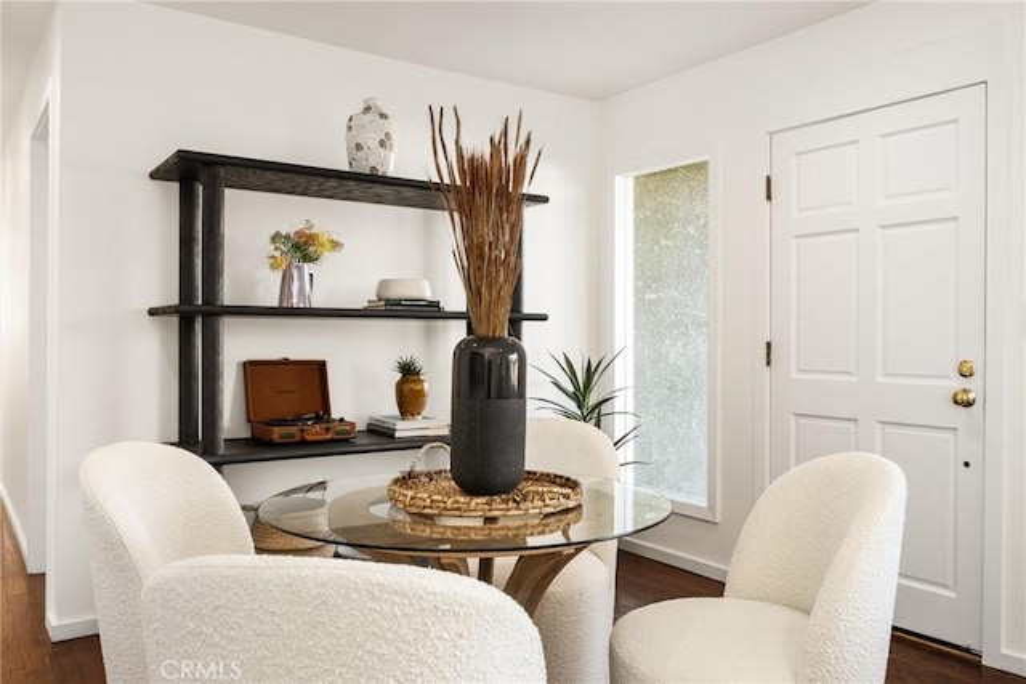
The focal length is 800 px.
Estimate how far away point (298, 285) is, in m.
3.213
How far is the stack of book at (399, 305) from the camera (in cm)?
345.1
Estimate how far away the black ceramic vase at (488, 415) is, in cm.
170.0
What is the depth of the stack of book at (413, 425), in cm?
348.4
